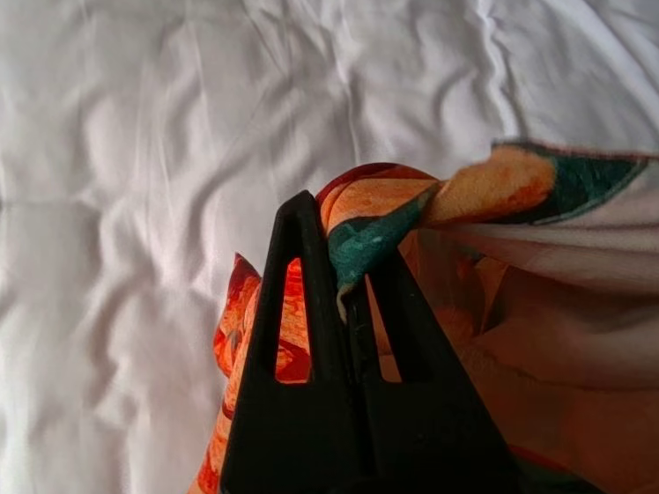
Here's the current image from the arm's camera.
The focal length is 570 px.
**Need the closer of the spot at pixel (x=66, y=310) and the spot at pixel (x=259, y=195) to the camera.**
the spot at pixel (x=66, y=310)

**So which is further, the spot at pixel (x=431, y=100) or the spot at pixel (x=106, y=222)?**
the spot at pixel (x=431, y=100)

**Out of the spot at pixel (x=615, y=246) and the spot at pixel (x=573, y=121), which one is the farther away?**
the spot at pixel (x=573, y=121)

